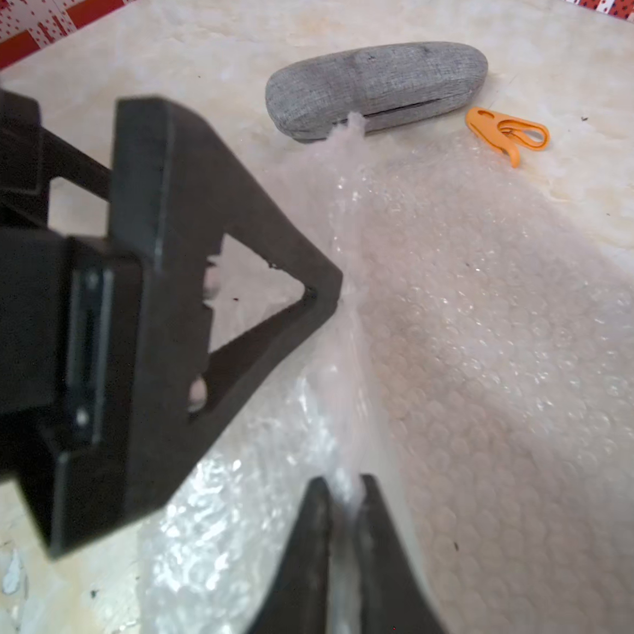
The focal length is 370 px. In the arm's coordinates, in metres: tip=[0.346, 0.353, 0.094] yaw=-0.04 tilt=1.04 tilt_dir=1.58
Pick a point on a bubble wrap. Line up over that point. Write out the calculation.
Bubble wrap: pixel (605, 482)
Where the gripper would land: (337, 510)
Offset right in the picture ≈ 0.112 m
Offset up in the picture ≈ 0.018 m
Picture right, in the arm's axes = (cos(yaw), sin(yaw)) = (cos(-0.04), sin(-0.04)) = (0.999, -0.040)
Picture up, in the arm's axes = (-sin(yaw), cos(yaw)) = (0.040, 0.999)
Move = offset right × picture right + offset up × picture up = 0.112 × (0.999, -0.040) + 0.018 × (0.040, 0.999) = (0.113, 0.014) m
Goal = tip + move = (0.346, 0.353) + (0.113, 0.014) = (0.459, 0.367) m
Length of the move = √(0.113² + 0.014²) = 0.114 m
Lined up already (within 0.02 m)? 0.114 ≥ 0.02, so no
